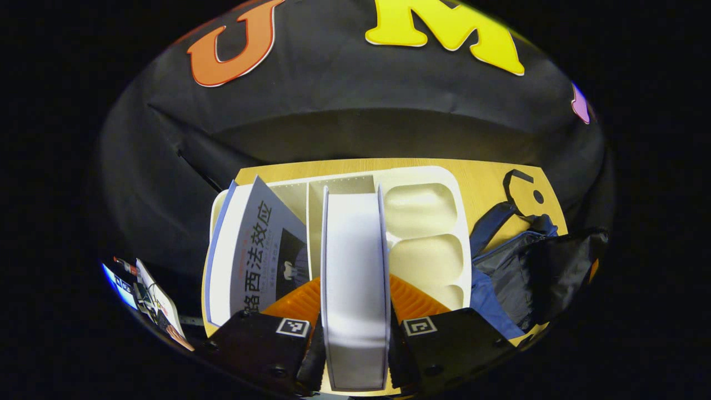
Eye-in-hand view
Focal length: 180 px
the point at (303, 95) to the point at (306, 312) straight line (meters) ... 0.400
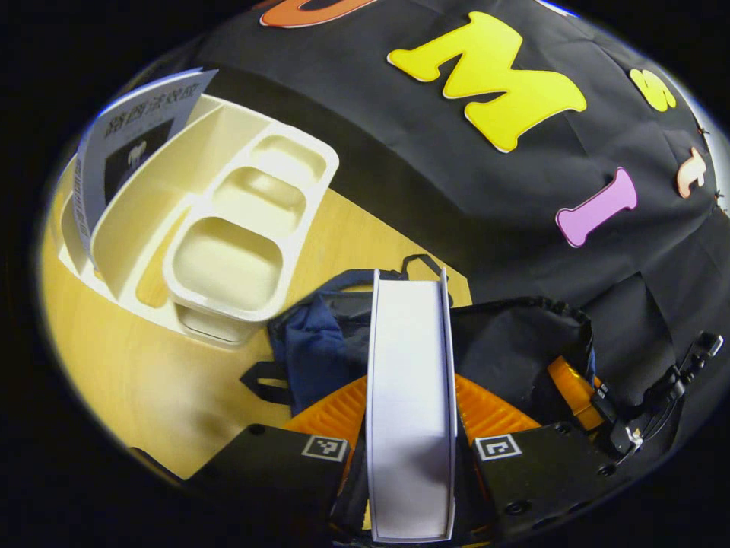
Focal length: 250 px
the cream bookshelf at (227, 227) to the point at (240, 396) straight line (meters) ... 0.222
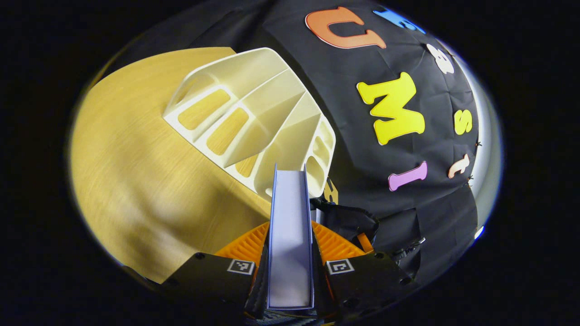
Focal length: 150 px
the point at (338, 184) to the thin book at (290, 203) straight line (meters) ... 0.783
